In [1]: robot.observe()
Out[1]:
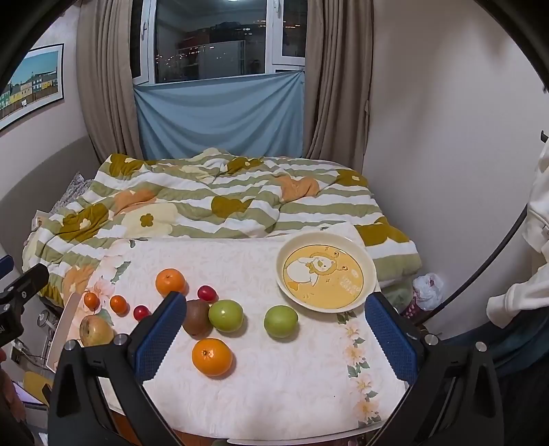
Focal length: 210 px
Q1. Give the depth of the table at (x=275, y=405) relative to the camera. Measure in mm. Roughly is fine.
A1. 224

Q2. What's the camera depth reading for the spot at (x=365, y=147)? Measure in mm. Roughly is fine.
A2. 1277

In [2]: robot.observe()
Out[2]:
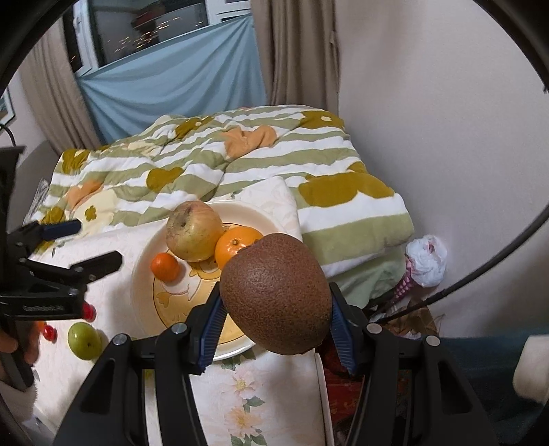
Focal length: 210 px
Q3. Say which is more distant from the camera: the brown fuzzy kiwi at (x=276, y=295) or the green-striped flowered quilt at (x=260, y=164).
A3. green-striped flowered quilt

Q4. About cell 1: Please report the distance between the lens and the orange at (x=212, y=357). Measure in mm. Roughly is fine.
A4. 240

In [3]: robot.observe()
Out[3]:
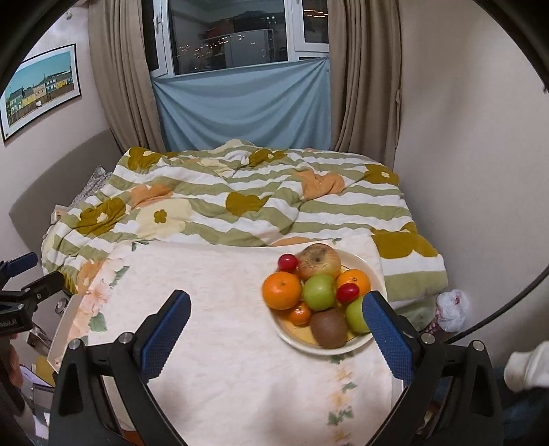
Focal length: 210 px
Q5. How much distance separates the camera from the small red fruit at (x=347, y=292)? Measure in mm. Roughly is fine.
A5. 276

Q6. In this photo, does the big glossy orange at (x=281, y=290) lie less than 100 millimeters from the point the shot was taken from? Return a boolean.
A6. False

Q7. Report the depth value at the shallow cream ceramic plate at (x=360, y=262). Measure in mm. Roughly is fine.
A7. 353

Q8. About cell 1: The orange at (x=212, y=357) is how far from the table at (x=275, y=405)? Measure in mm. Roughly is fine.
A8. 114

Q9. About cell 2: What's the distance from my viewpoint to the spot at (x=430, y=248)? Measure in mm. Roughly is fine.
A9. 510

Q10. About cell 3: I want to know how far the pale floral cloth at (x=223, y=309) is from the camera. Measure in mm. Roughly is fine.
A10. 339

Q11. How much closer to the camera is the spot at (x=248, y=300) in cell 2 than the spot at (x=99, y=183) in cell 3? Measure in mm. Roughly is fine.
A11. 958

